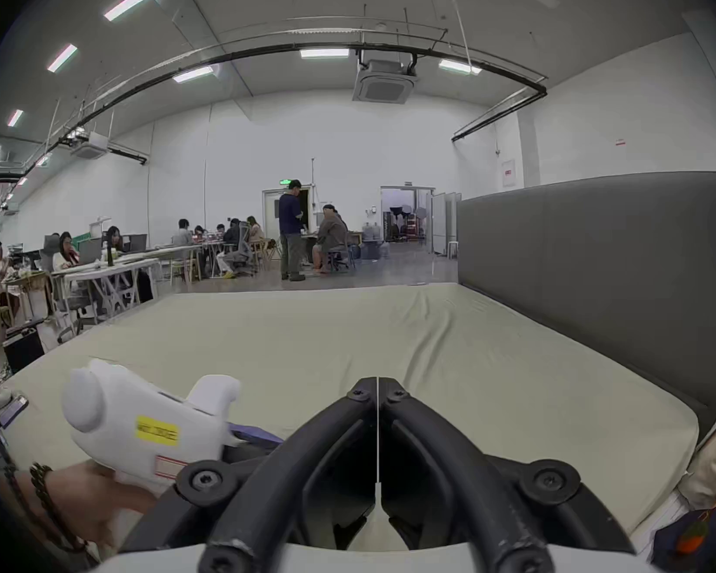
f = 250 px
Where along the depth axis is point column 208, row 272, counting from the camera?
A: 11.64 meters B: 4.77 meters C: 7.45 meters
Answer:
B
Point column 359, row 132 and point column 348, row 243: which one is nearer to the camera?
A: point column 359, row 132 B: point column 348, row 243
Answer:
B
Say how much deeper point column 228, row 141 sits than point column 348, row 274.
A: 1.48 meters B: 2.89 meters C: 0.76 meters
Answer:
A
